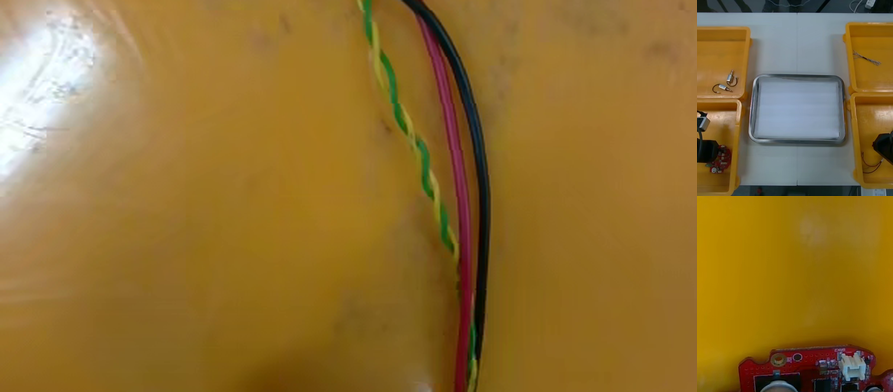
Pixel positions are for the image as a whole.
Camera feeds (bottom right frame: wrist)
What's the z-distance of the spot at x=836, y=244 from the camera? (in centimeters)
9.8 cm.
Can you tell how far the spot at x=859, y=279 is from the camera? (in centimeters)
10.7 cm.
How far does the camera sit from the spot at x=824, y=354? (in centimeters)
11.2 cm.
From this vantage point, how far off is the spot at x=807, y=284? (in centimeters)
10.2 cm.
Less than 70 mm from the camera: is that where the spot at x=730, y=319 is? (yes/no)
No.
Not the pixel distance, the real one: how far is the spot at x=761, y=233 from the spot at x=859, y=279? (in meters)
0.041 m.
